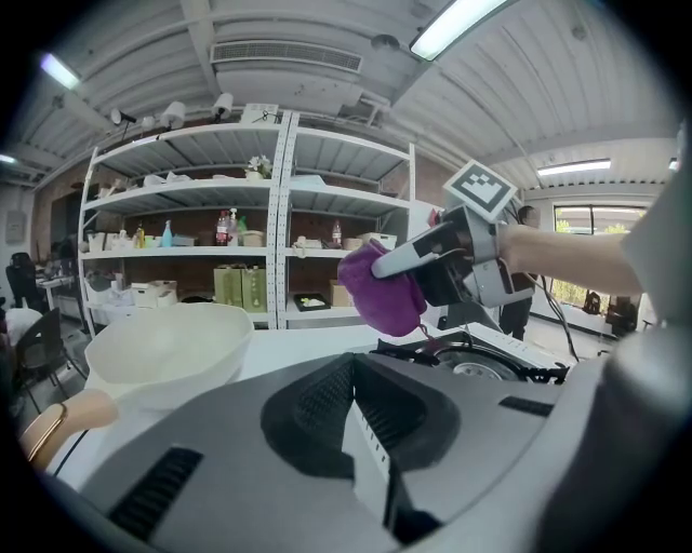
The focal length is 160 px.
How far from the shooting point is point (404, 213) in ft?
4.23

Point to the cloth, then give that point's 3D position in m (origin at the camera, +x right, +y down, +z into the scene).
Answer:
[382, 286], at (0.042, 0.014, 0.203)

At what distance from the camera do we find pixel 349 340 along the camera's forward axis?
419 millimetres

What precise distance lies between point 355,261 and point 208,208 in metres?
1.80

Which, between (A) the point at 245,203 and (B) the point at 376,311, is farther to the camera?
(A) the point at 245,203

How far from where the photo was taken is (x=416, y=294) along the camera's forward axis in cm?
19.9

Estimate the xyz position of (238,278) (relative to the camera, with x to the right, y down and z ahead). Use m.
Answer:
(-0.695, 0.016, 0.917)

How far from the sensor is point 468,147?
1.89 metres

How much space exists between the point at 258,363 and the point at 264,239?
0.87 m

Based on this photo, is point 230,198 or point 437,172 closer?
point 230,198

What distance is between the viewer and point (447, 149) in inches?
66.89

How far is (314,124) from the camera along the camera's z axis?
4.743ft

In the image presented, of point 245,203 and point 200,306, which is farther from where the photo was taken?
point 245,203

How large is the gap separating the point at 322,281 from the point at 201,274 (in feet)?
4.16

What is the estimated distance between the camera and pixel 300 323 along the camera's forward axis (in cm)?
166.9

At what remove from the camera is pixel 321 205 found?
1.41 m

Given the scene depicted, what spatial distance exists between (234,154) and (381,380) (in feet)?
5.93

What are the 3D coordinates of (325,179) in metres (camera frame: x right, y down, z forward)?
(-0.244, -1.024, 1.592)
